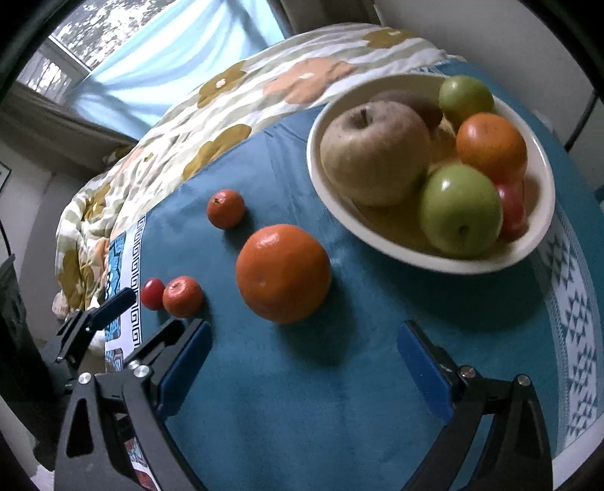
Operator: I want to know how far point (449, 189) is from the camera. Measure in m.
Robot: Its depth is about 0.094 meters.
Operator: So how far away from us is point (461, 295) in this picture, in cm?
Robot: 12.3 centimeters from the camera.
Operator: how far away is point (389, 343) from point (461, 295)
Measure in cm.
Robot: Estimated: 5.8 centimeters.
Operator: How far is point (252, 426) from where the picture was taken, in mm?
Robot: Approximately 144 millimeters.
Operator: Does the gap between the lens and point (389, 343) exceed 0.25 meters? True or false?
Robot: false
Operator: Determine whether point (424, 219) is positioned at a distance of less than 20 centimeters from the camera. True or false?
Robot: true
